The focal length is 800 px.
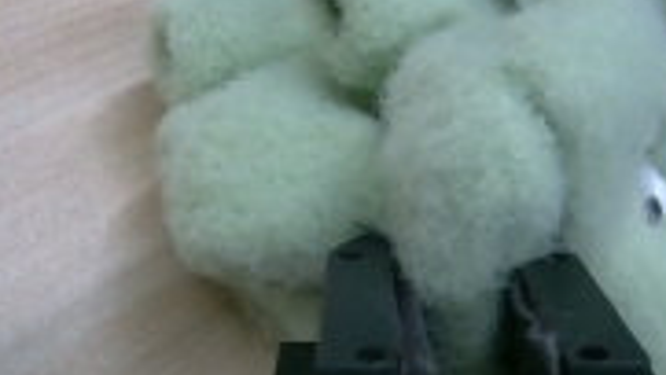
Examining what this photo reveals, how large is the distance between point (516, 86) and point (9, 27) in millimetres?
85

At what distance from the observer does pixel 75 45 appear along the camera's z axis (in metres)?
0.13

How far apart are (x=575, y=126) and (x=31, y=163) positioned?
0.08 meters

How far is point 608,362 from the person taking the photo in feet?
0.21

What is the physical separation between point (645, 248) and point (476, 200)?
0.03 m

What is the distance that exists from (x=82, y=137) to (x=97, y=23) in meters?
0.02

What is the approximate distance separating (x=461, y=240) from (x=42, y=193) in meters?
0.07

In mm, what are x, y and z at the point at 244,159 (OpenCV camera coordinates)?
(-10, -3, 97)

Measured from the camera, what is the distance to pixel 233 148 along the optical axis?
98mm

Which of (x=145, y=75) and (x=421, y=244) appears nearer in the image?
(x=421, y=244)

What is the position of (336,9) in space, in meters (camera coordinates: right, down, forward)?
(0.001, -0.022, 0.102)

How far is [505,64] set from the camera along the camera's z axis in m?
0.08

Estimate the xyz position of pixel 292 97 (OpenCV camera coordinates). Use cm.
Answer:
(-0.5, -1.1, 10.1)

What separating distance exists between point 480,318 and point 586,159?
0.066 ft

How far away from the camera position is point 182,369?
0.12m

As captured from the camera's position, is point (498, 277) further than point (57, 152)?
No

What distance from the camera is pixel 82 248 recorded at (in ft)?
0.38

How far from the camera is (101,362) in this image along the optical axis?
0.362 ft

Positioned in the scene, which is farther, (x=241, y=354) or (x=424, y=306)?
(x=241, y=354)

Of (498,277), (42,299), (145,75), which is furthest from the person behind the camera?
(145,75)

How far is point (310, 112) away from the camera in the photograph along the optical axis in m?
0.10

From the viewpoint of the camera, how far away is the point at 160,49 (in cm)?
13.4

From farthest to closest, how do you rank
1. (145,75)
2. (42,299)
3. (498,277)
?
1. (145,75)
2. (42,299)
3. (498,277)
